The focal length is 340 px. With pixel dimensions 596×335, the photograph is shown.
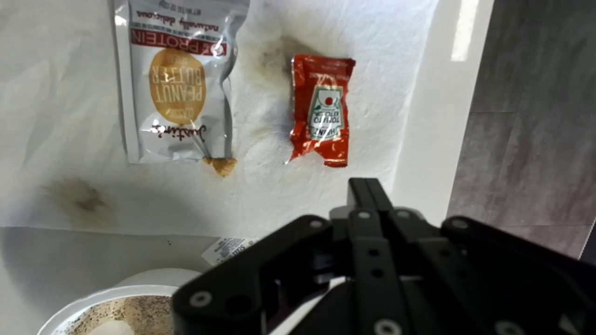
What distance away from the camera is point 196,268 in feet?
0.844

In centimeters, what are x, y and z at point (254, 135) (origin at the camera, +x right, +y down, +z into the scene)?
(-2.9, -2.1, 21.8)

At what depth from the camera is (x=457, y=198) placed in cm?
126.1

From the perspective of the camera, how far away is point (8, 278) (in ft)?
0.811

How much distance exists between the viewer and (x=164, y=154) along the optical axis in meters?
0.214

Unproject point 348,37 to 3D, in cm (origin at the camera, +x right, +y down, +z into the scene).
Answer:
(2.8, -7.6, 19.9)

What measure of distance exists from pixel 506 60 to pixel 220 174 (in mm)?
1158

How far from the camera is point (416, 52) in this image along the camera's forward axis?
0.203 meters

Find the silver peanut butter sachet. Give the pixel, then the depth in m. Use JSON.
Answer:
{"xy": [176, 88], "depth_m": 0.198}

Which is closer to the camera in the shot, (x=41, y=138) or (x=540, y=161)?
(x=41, y=138)

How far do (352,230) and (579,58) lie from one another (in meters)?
1.373

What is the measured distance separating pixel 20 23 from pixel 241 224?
170mm

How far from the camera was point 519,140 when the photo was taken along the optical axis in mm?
1197

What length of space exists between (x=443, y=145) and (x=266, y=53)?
0.132 metres

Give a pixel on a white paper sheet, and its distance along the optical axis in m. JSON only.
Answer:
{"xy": [270, 200], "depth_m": 0.237}

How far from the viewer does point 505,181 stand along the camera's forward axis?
1254 mm

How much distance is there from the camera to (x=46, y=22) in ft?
0.603

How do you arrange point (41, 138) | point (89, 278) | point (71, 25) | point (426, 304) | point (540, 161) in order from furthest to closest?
point (540, 161), point (89, 278), point (41, 138), point (71, 25), point (426, 304)

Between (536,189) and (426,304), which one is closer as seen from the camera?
(426,304)

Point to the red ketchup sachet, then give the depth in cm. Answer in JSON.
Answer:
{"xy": [321, 110], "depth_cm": 20.1}
